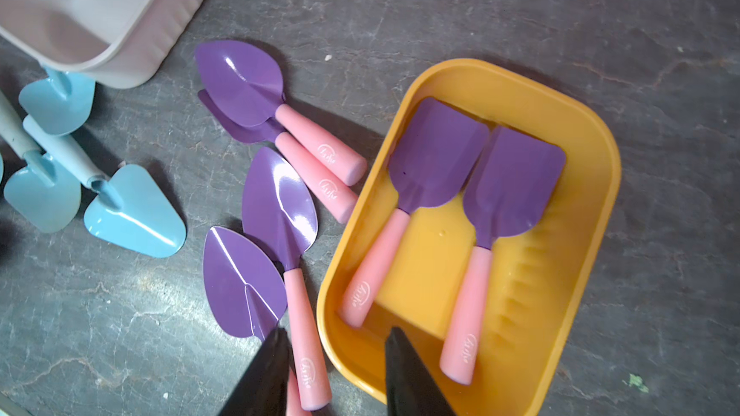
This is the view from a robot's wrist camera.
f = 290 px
Prompt: left/right + up/down from the gripper axis to the purple shovel at (240, 73)
A. left by 9.8 cm, up by 4.9 cm
B. right by 9.8 cm, down by 4.9 cm
C. left by 9.8 cm, down by 4.9 cm
D. right by 9.8 cm, up by 4.9 cm
Response: A. left by 9.8 cm, up by 4.9 cm

Prompt: State the distance between the gripper fingertips and the purple-bladed shovel at (521, 164).
A. 23.2 cm
B. 36.8 cm
Response: A. 23.2 cm

Prompt: What is the Euclidean distance from the gripper fingertips to the small shovel at (280, 221)?
A. 34.4 cm
B. 105.2 cm
C. 60.2 cm
D. 19.7 cm
Response: D. 19.7 cm

Prompt: Does the yellow box at (544, 261) lie closer than 10 cm to the tips of the claw?
A. No
B. Yes
Response: A. No

Prompt: How far forward must the end effector still travel before its fingertips come level with the purple shovel at (240, 73)?
A. 13.7 cm
B. 25.0 cm
Response: B. 25.0 cm

